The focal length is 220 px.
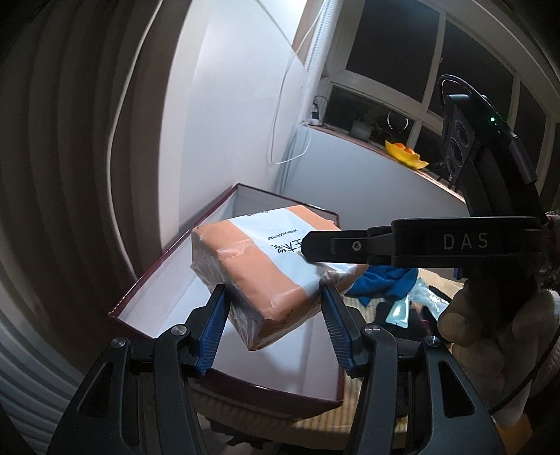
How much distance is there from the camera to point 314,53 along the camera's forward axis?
53.8 cm

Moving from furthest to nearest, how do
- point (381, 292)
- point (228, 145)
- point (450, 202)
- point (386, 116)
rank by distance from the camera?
point (386, 116)
point (450, 202)
point (381, 292)
point (228, 145)

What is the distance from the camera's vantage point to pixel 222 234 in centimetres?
12.2

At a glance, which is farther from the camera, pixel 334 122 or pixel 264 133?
pixel 334 122

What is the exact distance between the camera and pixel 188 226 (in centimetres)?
25.5

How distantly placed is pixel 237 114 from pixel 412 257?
0.930 feet

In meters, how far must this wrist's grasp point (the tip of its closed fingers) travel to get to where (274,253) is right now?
0.03

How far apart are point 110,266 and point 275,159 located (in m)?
0.51

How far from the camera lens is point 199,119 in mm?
189

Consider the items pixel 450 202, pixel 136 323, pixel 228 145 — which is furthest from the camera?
pixel 450 202

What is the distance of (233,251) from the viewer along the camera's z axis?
0.11 metres

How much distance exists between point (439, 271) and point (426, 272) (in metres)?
0.53

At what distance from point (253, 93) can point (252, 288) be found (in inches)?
11.79

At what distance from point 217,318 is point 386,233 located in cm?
8.6

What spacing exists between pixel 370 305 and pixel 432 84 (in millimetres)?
1561

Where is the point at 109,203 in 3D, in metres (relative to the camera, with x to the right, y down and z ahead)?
(-0.136, -0.024, 0.136)

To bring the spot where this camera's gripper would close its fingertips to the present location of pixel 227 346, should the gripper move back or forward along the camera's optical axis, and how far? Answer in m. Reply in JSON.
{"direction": "forward", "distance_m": 0.088}

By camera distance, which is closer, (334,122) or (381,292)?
(381,292)

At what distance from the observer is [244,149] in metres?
0.35

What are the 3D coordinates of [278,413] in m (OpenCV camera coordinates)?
(0.002, 0.160, 0.141)

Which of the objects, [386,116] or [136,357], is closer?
[136,357]

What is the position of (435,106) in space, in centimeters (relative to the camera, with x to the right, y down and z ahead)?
(109.3, -87.0, 98.2)

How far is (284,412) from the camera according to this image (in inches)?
5.30

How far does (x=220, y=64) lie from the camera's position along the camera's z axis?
0.556 ft

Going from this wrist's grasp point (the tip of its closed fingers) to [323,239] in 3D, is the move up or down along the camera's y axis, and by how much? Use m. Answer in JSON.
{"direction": "up", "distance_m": 0.031}

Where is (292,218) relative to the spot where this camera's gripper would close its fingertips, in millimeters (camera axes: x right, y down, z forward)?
(12, -45, 26)

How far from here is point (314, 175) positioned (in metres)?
0.76
